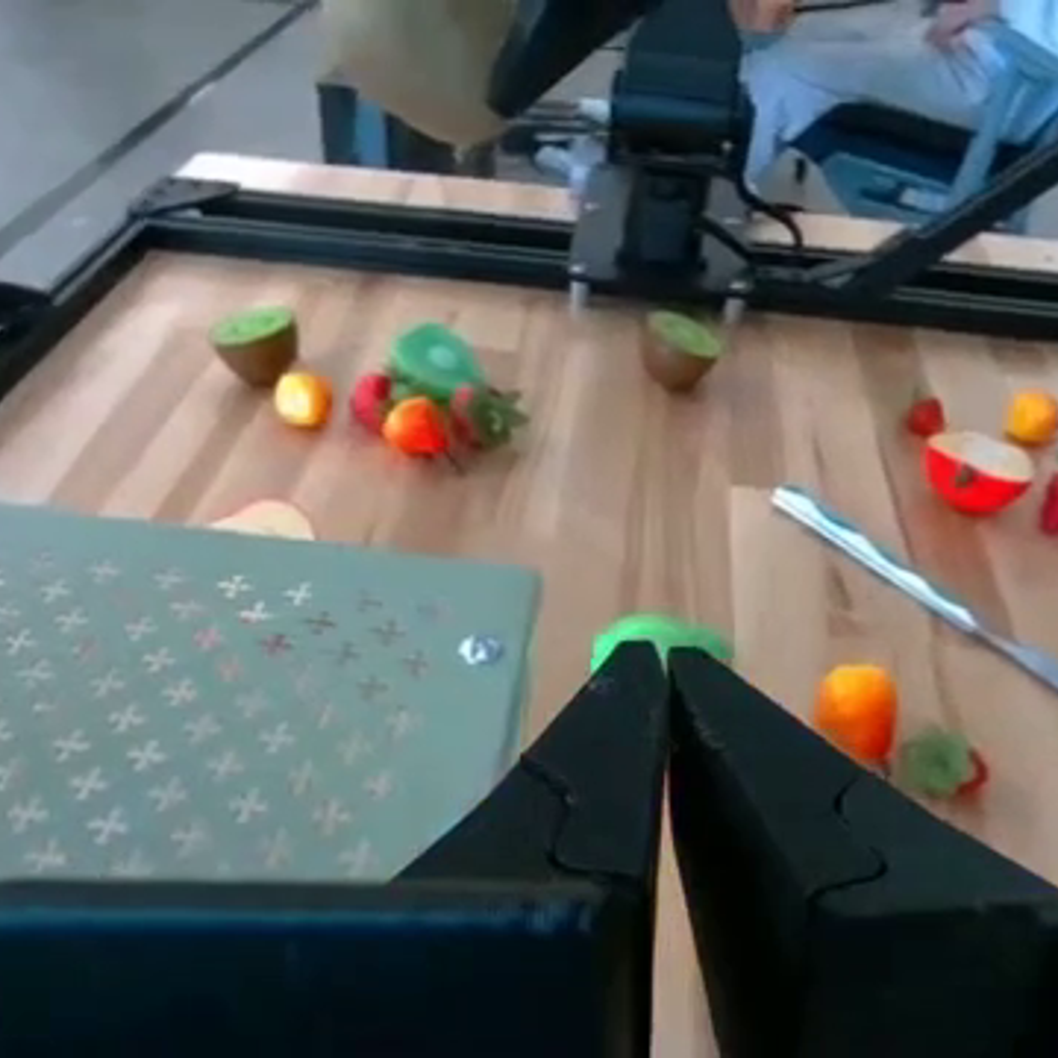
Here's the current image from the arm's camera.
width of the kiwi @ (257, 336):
0.04 metres
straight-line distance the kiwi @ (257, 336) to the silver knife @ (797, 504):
0.31 metres
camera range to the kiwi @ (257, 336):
0.54 metres
